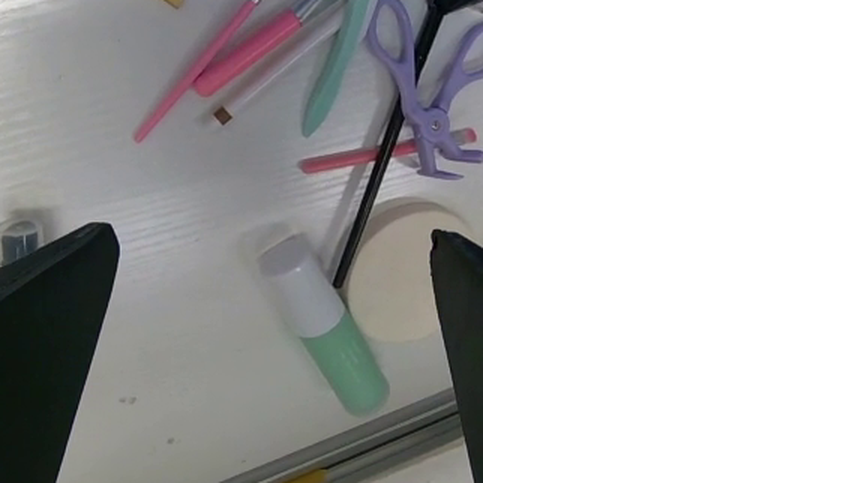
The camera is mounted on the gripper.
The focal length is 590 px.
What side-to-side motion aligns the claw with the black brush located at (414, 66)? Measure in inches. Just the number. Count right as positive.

2.6

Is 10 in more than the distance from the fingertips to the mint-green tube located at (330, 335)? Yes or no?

yes

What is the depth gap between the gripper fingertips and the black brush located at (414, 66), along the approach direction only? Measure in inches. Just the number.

6.1

